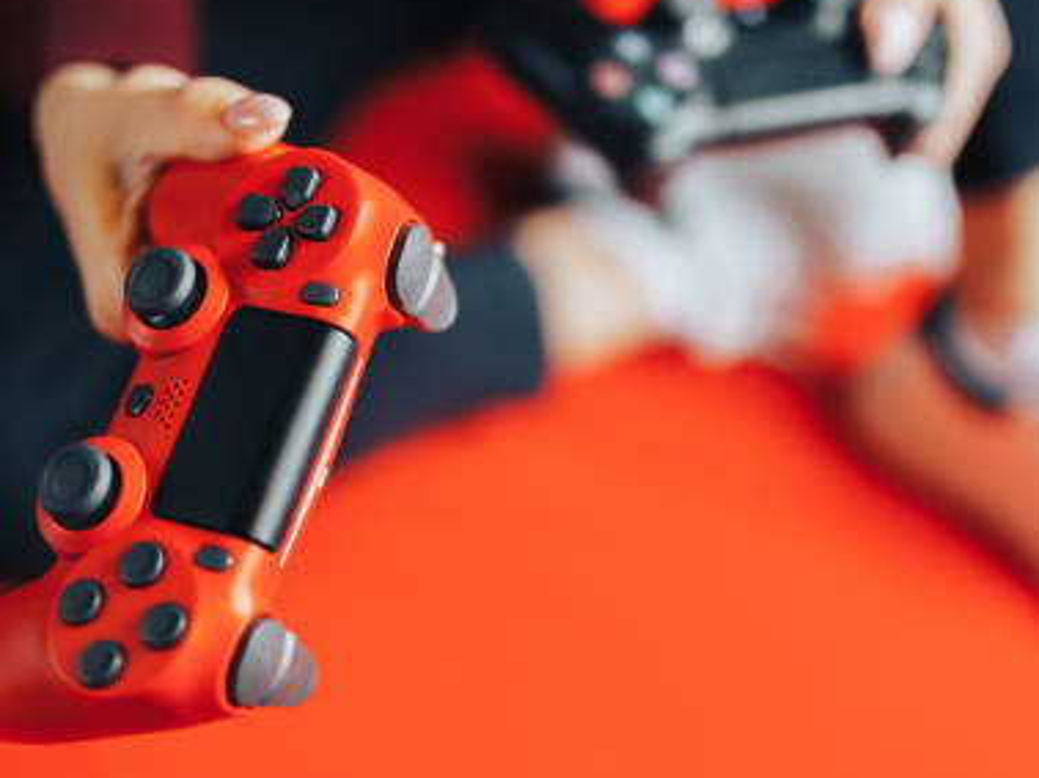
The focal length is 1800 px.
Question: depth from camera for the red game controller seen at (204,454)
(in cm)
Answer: 46.7 cm

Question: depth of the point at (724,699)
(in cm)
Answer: 68.9 cm

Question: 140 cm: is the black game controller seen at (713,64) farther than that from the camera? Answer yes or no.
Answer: no

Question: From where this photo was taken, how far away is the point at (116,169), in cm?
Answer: 52.4 cm

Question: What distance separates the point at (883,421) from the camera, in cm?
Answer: 77.0 cm

